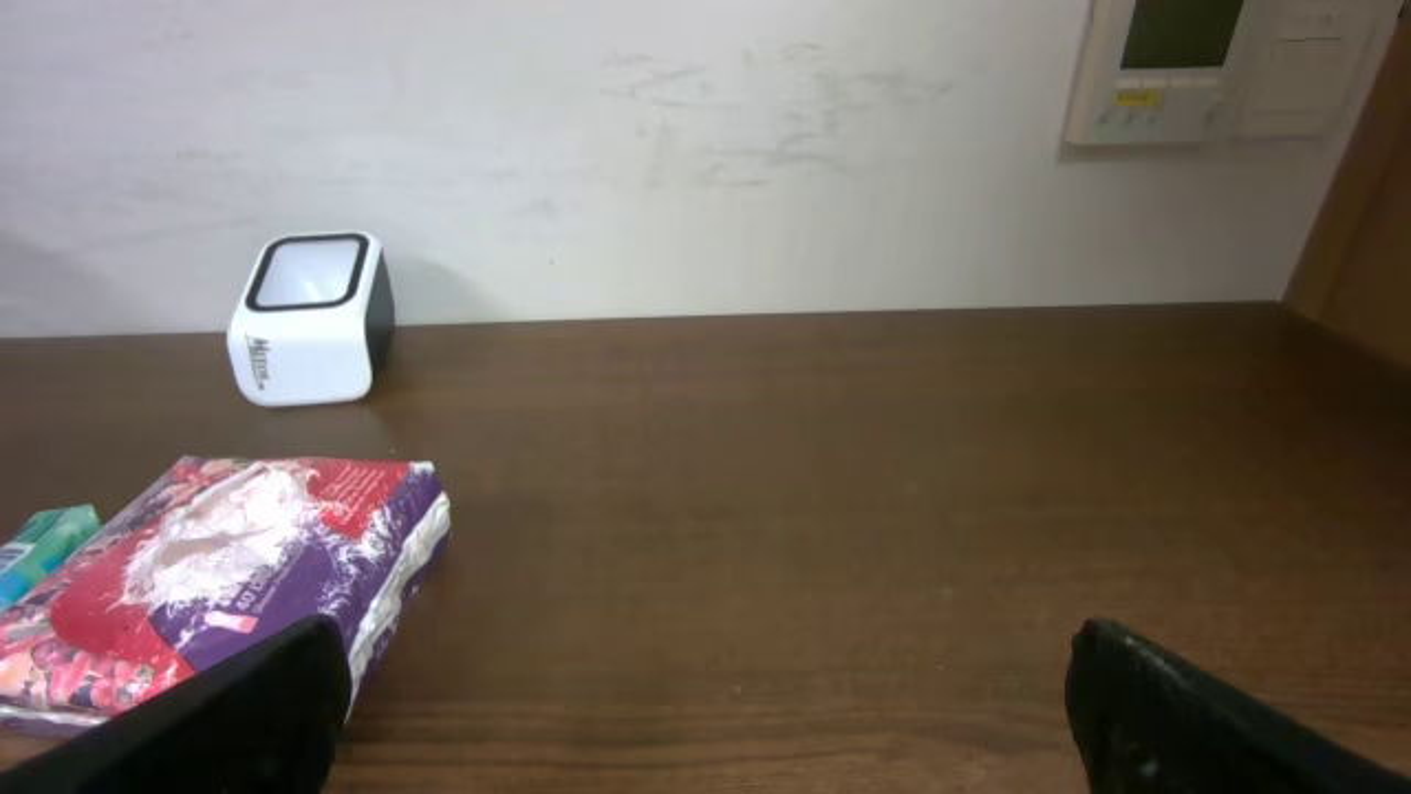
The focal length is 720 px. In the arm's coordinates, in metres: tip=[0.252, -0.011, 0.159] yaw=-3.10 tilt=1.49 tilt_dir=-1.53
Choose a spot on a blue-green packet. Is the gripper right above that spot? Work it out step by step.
Blue-green packet: pixel (56, 530)
Going straight down, the gripper lands: below the image
Error right in the image ≈ -0.278 m
Error up in the image ≈ 0.169 m
Image right, in the arm's axes = (cos(yaw), sin(yaw)) = (cos(-3.10), sin(-3.10)) = (-0.999, -0.042)
Image up, in the arm's axes = (-sin(yaw), cos(yaw)) = (0.042, -0.999)
Move = error right × image right + error up × image up = -0.278 × (-0.999, -0.042) + 0.169 × (0.042, -0.999) = (0.285, -0.157) m
New position = tip + move = (0.252, -0.011) + (0.285, -0.157) = (0.537, -0.168) m
Distance to move = √(0.285² + (-0.157)²) = 0.325 m
Lined up (within 0.02 m)? 0.325 ≥ 0.02, so no
